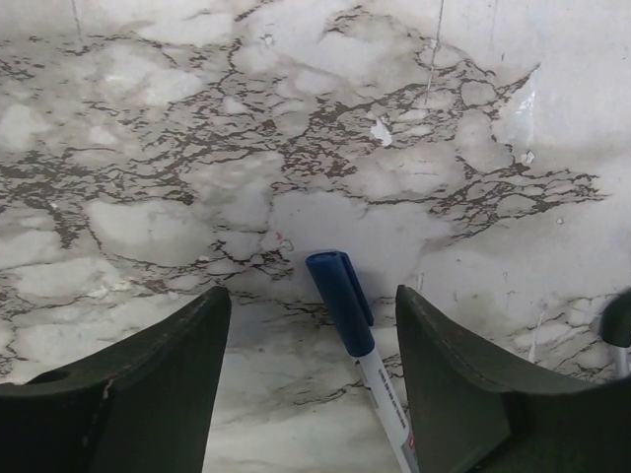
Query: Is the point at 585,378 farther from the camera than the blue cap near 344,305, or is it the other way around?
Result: The point at 585,378.
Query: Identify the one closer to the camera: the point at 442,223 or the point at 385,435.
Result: The point at 442,223.
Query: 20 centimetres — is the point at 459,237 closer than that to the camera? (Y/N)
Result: Y.
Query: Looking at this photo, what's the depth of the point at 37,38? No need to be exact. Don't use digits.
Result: Thirteen centimetres.
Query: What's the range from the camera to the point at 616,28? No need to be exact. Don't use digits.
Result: Fourteen centimetres.
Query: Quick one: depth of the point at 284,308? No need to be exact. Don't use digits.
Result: Sixteen centimetres.
